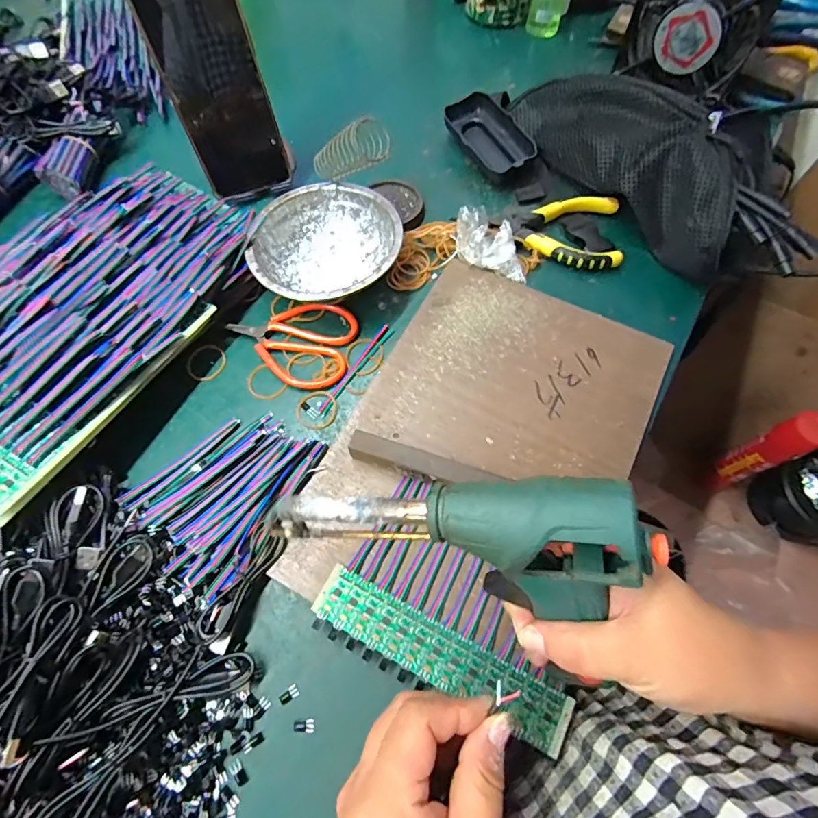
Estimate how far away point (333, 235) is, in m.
0.37
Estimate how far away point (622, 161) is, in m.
0.37
